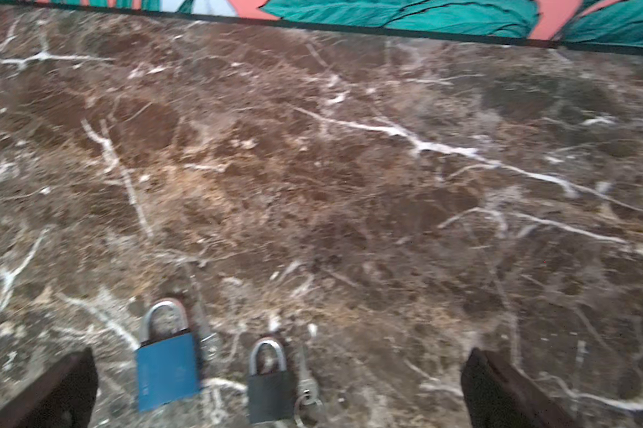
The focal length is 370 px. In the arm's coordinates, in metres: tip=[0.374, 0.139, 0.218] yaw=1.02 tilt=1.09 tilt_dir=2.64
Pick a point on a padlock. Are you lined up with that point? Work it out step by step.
Padlock: pixel (169, 381)
Going straight down, the gripper lands at: (299, 416)
Offset right in the image ≈ -0.091 m
Offset up in the image ≈ 0.020 m
Image right, in the arm's axes = (cos(yaw), sin(yaw)) = (cos(1.02), sin(1.02)) = (0.523, 0.852)
Image up, in the arm's axes = (-sin(yaw), cos(yaw)) = (-0.852, 0.523)
Move = offset right * image right + offset up * image up = -0.091 * (0.523, 0.852) + 0.020 * (-0.852, 0.523) = (-0.065, -0.067) m
Target = tip + move = (0.374, 0.139) + (-0.065, -0.067) = (0.309, 0.072) m
Distance to move = sqrt((-0.065)^2 + (-0.067)^2) = 0.093 m
Lined up (within 0.02 m)? 0.093 >= 0.02, so no
